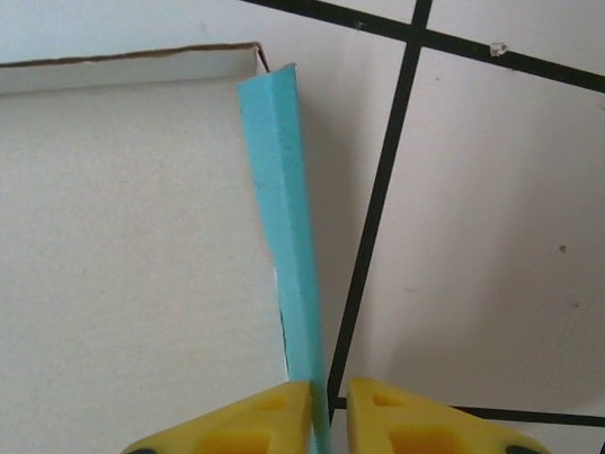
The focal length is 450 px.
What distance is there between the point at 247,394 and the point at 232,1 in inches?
3.86

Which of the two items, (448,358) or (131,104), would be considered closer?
(131,104)

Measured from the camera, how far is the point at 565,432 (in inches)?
5.52

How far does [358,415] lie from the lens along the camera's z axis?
7.2cm

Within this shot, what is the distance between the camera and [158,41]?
3.81 inches

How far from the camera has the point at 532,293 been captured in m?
0.125

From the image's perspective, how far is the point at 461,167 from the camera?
113mm

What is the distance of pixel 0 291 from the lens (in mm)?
106

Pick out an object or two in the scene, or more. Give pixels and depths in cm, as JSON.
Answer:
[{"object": "white panel", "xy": [105, 256], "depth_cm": 10.7}]

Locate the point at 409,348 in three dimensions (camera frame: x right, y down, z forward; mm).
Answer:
(31, 35, 125)

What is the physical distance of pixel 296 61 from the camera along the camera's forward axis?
0.333ft

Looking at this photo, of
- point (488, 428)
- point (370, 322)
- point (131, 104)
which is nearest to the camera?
point (488, 428)

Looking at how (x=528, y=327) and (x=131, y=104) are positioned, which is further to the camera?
(x=528, y=327)

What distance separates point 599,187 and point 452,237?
44mm

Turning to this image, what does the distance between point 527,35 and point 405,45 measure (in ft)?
0.102

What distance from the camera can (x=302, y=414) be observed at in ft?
0.243

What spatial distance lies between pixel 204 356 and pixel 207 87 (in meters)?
0.068

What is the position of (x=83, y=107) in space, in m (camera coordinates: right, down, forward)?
(-0.047, -0.026, 0.099)
